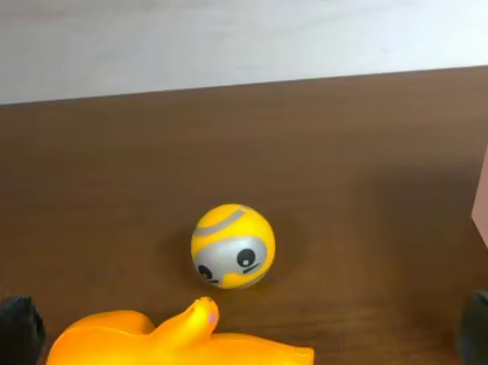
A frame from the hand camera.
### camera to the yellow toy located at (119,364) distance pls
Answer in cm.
Approx. 21cm.

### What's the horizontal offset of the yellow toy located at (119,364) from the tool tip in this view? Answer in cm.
6cm to the left.

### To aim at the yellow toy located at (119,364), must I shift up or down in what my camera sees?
Down.

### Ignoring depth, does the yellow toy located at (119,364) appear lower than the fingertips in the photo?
Yes.

